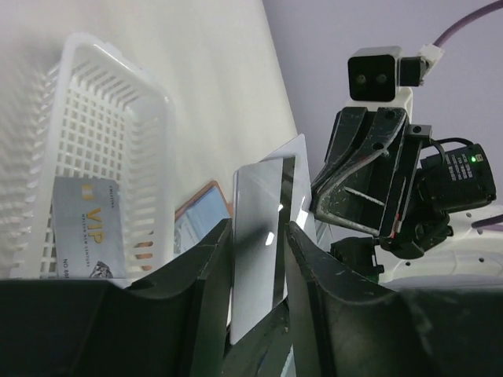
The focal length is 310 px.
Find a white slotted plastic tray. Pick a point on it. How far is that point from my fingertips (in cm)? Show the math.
Where the fingertips would meet: at (257, 228), depth: about 14.9 cm
White slotted plastic tray: at (105, 125), depth: about 26.1 cm
Forward = object depth - fingertip depth = 26.1 - 14.9 = 11.2 cm
Right of the fingertips: about -12.9 cm
Down from the fingertips: about -7.4 cm
Straight-line distance = sqrt(forward^2 + right^2 + down^2) = sqrt(11.2^2 + (-12.9)^2 + (-7.4)^2) = 18.6 cm
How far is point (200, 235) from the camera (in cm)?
33.7
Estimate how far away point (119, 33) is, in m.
0.296
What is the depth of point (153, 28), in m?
0.343
